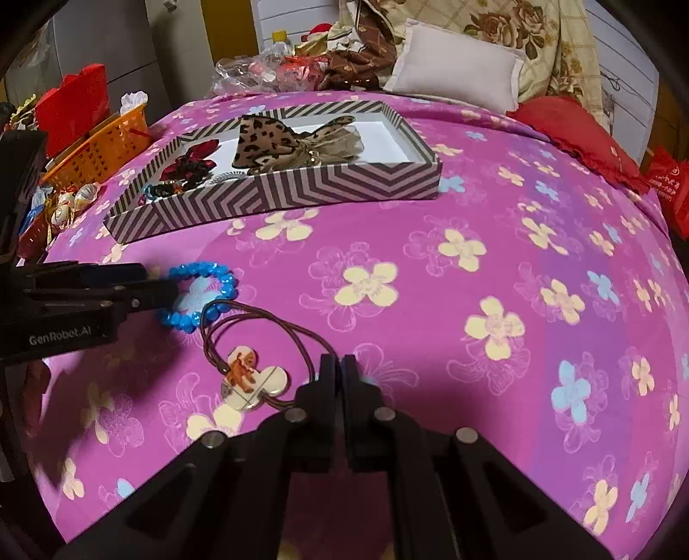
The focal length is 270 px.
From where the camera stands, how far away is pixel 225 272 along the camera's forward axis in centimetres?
16.9

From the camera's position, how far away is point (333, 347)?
0.14m

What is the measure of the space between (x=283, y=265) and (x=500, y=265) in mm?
155

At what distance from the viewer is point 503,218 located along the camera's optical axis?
0.626 feet

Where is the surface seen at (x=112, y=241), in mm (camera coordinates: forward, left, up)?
(231, 266, 65)

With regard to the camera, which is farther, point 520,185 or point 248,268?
point 520,185

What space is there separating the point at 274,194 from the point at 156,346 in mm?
144

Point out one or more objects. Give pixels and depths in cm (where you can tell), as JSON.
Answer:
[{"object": "orange basket", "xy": [103, 147]}, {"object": "white pillow", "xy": [457, 69]}, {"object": "brown cord necklace", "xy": [254, 321]}, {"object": "cream pendant", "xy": [252, 379], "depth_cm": 12.4}]

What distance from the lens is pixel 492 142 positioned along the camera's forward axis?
300 mm

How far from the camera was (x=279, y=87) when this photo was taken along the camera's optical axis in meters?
0.66

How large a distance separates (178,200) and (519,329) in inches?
10.71

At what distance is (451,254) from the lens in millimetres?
170

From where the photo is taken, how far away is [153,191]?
23.2 centimetres

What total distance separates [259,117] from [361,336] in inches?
6.71

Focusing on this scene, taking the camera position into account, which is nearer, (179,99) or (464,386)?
(464,386)

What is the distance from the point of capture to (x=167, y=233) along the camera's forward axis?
0.702ft

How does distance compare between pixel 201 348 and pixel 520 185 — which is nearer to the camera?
pixel 201 348

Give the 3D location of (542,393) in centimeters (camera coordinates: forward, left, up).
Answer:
(10.6, -11.8, -5.6)
